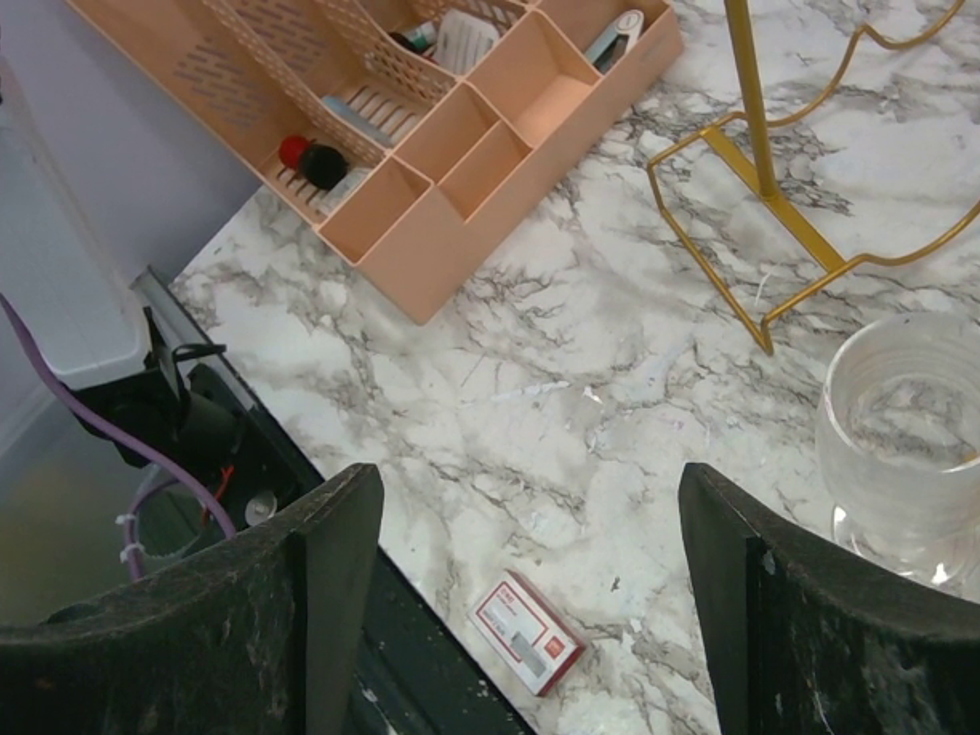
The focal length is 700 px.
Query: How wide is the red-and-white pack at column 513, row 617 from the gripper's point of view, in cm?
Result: I'd say 4cm.
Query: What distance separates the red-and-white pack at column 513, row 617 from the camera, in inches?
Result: That's 16in.
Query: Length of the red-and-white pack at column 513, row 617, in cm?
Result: Around 7cm long.
